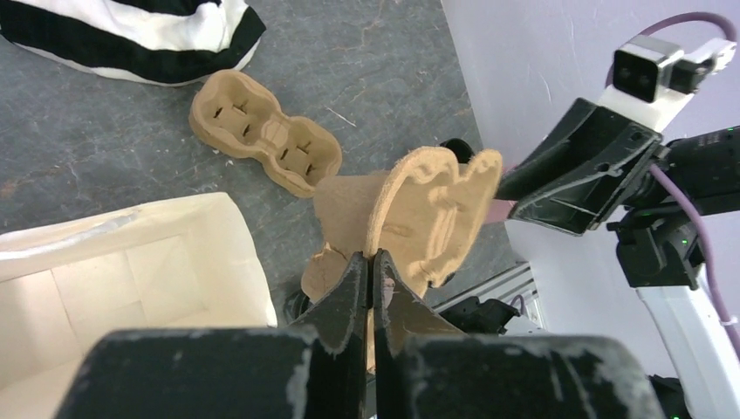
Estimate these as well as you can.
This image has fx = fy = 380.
- How far back from the lens is the spot at pixel (x=456, y=235)?
- That's 234 mm.
- From the spot at pixel (x=404, y=203), how far is the spot at pixel (x=100, y=309)?
- About 444 mm apart.
- Depth reading at the spot at pixel (x=305, y=46)?
- It's 668 mm away.
- How far are the spot at pixel (x=305, y=46) and the spot at pixel (x=456, y=235) from each other?
- They're about 559 mm apart.
- The spot at pixel (x=26, y=123): more than 900 mm from the lens or not? (Y/N)
- N.
- At what distance from the camera does the spot at pixel (x=404, y=203) appear?
- I'd say 187 mm.
- Give me the depth of the spot at pixel (x=100, y=309).
- About 444 mm.
- Straight-line distance, the spot at pixel (x=581, y=269) to the spot at pixel (x=26, y=123)?
- About 968 mm apart.
